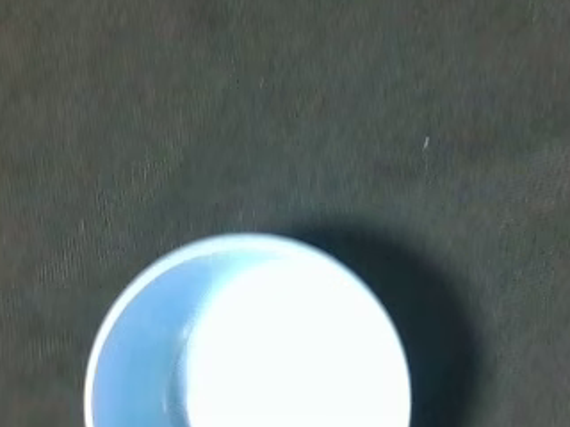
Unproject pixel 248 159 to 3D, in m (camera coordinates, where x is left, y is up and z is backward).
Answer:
(0.015, 0.022, -0.440)

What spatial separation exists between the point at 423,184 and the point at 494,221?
0.103 feet

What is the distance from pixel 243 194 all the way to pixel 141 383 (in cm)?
8.5

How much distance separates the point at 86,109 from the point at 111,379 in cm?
12.1

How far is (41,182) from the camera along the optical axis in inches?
17.99

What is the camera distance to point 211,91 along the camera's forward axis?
0.45 metres

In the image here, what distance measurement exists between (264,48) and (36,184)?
0.363 ft

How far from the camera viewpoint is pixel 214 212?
1.445 ft

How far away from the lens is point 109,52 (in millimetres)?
457

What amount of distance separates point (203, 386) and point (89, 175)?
10.1cm

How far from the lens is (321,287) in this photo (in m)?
0.41

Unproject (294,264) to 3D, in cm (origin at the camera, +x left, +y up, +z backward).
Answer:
(-0.4, -1.9, -40.3)

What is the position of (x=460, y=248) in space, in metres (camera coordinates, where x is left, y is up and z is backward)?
(-0.068, -0.014, -0.418)

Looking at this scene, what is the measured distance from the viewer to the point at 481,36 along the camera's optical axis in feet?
1.40

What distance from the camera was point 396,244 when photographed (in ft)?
1.39

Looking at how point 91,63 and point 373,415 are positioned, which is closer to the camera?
point 373,415

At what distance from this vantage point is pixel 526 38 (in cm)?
42.2

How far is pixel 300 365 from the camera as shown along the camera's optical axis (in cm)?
42.0

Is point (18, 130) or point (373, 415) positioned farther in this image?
point (18, 130)

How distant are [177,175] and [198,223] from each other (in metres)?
0.02
